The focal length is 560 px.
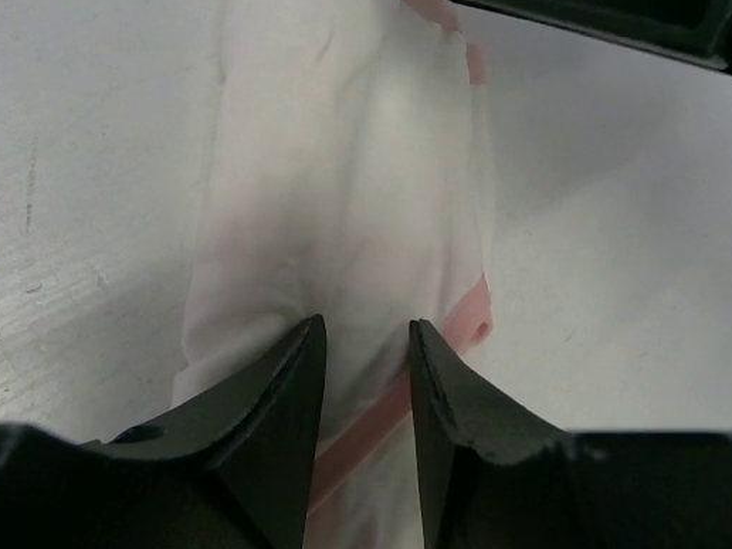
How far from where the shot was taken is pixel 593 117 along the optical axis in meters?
0.215

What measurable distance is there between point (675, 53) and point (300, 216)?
0.096 m

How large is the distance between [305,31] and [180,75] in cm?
3.7

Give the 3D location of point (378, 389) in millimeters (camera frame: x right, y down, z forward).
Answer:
(4, 34, 165)

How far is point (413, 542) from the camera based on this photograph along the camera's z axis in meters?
0.163

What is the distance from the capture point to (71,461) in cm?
3.8

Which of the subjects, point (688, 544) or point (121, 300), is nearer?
point (688, 544)

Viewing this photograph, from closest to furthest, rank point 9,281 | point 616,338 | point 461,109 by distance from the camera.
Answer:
point 9,281 → point 461,109 → point 616,338

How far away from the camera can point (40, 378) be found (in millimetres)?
129

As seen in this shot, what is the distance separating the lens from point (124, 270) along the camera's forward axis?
0.139 m

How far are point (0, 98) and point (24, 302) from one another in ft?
0.161

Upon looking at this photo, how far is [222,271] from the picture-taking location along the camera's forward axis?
144 millimetres

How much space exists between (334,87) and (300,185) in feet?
0.101

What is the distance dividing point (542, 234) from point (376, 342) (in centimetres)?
7.5

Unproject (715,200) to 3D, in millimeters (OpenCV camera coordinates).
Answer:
(156, -33, 240)

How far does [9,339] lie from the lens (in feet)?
0.419

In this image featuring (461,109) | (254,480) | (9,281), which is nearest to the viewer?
(254,480)

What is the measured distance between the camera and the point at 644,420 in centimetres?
20.4

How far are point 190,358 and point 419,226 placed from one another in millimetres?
76

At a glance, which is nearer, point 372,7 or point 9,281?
point 9,281

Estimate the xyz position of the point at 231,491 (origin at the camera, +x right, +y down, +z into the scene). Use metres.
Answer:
(-0.015, 0.024, 0.062)

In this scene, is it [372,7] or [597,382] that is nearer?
[372,7]

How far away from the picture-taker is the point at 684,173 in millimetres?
233
